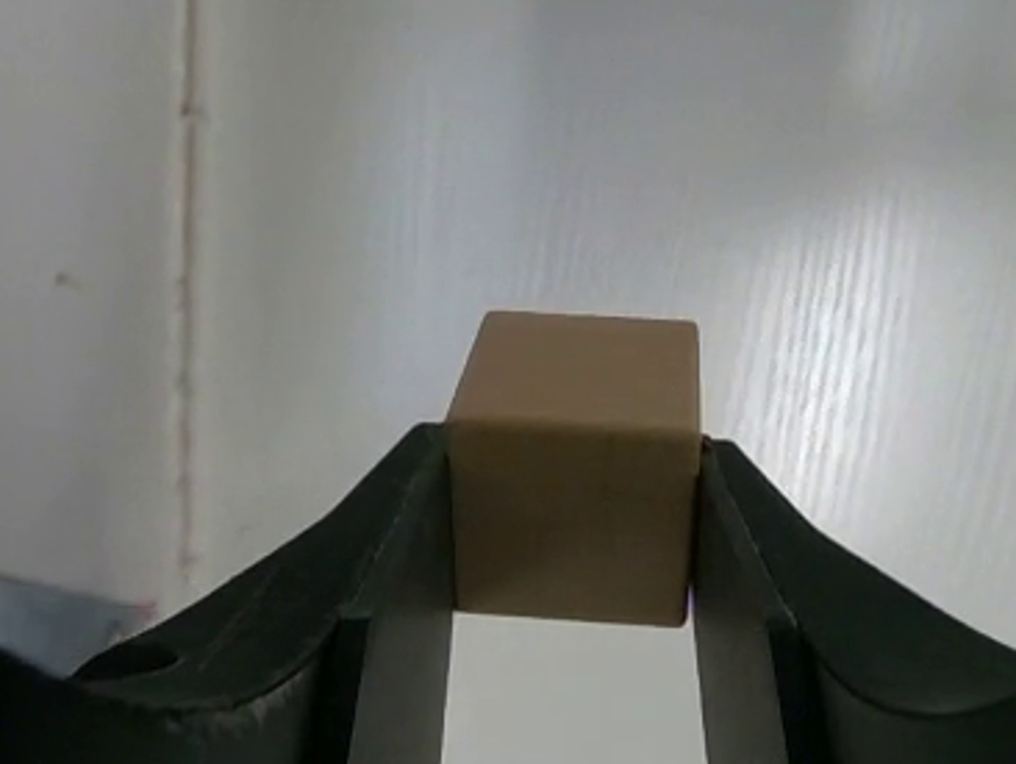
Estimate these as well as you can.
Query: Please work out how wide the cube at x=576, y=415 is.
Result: Width-wise, the cube at x=576, y=415 comes in at 2.9 centimeters.
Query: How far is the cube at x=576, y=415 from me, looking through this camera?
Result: The depth of the cube at x=576, y=415 is 13.0 centimeters.
